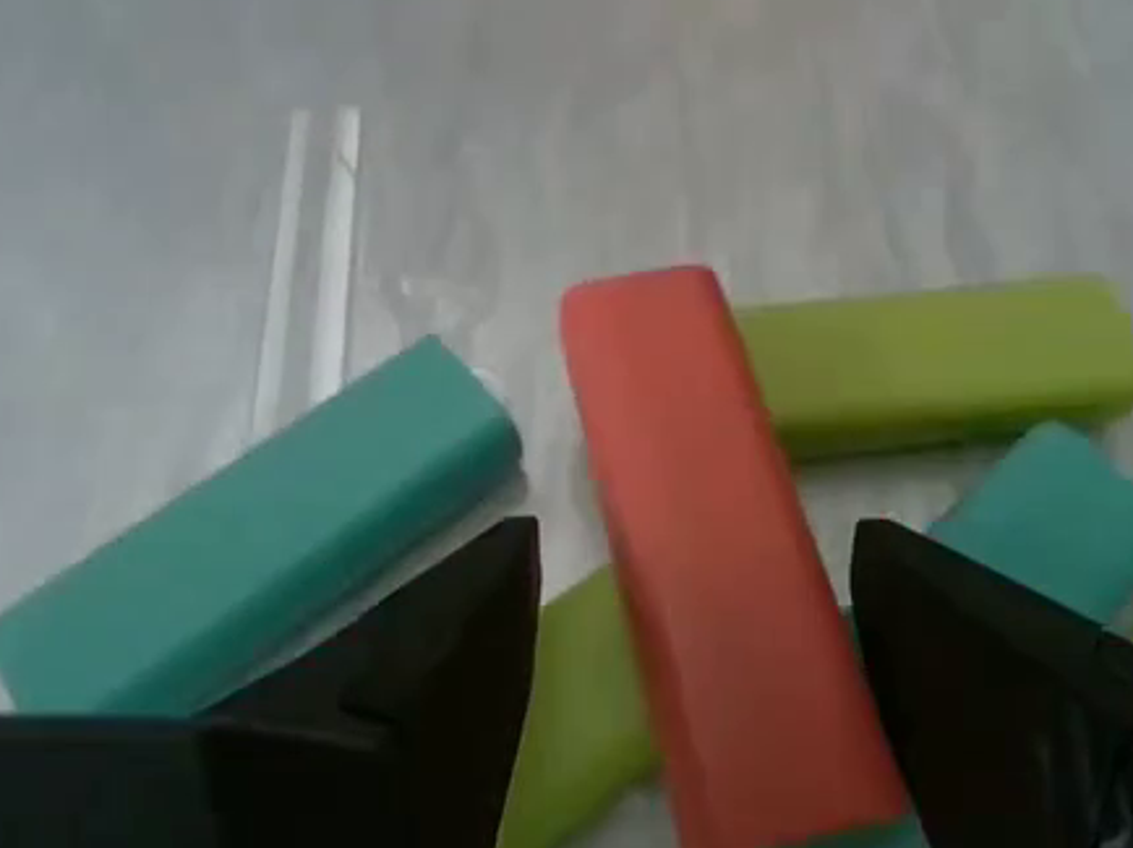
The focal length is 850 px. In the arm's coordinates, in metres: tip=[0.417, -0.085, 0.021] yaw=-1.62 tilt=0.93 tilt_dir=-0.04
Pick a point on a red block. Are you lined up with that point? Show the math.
Red block: pixel (724, 598)
Spot straight below the gripper: (672, 562)
Gap right in the image ≈ 0.004 m
Gap up in the image ≈ -0.009 m
Image right, in the arm's axes = (cos(yaw), sin(yaw)) = (cos(-1.62), sin(-1.62)) = (-0.049, -0.999)
Image up, in the arm's axes = (-sin(yaw), cos(yaw)) = (0.999, -0.049)
Move = gap right × image right + gap up × image up = 0.004 × (-0.049, -0.999) + (-0.009) × (0.999, -0.049) = (-0.009, -0.004) m
Target = tip + move = (0.417, -0.085) + (-0.009, -0.004) = (0.408, -0.089) m
Length of the move = √((-0.009)² + (-0.004)²) = 0.010 m
Lined up (within 0.02 m)? 0.010 < 0.02, so yes
